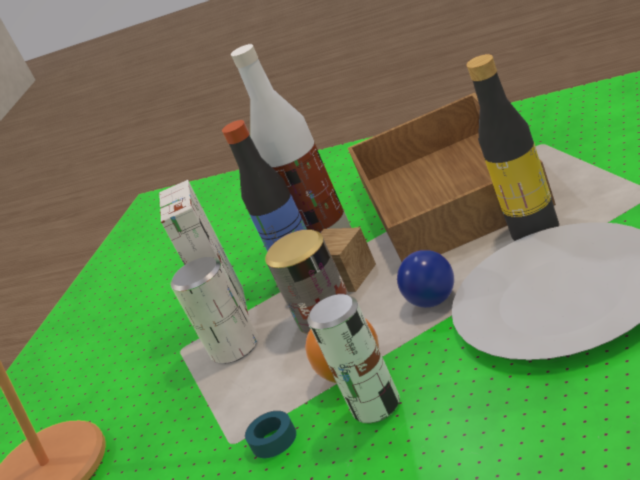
I want to know how far the spot at (448, 233) is from the camera. Maybe 4.0 feet.
Which is more close to camera, the bin at (430, 178) or the bottle at (510, 155)? Going with the bottle.
Find which of the spot at (457, 146) and the plate at (553, 292) lies farther from the camera. The spot at (457, 146) is further.
How far away from the viewer does the spot at (615, 98) sit? Approximately 4.6 feet.
How far is the spot at (21, 107) located from the plate at (553, 292)? 16.2 feet or so.
How far is the spot at (21, 107) beyond the spot at (581, 99) as seen from the camera? The gap is 13.4 feet.
